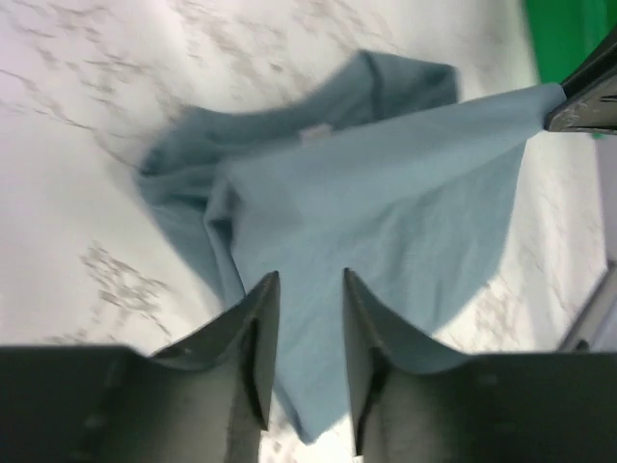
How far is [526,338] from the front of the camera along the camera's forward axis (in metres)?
0.523

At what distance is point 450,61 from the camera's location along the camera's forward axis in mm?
360

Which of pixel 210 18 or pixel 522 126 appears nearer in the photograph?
pixel 210 18

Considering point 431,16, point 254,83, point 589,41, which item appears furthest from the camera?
point 589,41

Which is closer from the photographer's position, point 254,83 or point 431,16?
point 254,83

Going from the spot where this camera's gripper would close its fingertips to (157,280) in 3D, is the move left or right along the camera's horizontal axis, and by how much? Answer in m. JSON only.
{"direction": "left", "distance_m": 0.090}

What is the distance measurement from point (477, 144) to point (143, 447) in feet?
0.850

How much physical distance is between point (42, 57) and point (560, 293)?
67.1 cm

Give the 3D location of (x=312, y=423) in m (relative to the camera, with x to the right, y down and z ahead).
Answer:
(-0.001, 0.138, 0.272)

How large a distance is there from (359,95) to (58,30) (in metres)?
0.196

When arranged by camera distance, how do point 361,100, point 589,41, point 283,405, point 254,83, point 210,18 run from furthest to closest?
point 589,41 → point 361,100 → point 283,405 → point 254,83 → point 210,18

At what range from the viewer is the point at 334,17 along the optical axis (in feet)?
0.901

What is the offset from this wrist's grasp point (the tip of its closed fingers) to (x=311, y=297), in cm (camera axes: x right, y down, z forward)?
(0.0, 2.3, 9.6)

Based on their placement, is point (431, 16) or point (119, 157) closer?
point (119, 157)

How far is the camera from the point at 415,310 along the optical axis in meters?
0.315

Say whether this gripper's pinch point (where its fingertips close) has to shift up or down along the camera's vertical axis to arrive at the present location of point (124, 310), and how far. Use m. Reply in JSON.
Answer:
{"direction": "down", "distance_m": 0.025}

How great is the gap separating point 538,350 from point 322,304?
0.458 metres

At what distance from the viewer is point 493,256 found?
1.250 ft

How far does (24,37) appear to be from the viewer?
0.570ft

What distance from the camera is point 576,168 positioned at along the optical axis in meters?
0.564

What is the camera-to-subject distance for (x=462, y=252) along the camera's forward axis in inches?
13.61

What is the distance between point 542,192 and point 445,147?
35.0 cm

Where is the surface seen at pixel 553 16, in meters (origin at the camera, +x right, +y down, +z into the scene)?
(0.263, -0.237, 0.410)

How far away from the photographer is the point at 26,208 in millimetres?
180

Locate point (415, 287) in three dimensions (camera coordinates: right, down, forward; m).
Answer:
(0.084, 0.045, 0.313)

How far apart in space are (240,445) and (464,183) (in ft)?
1.044

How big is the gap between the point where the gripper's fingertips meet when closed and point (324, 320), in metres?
0.112
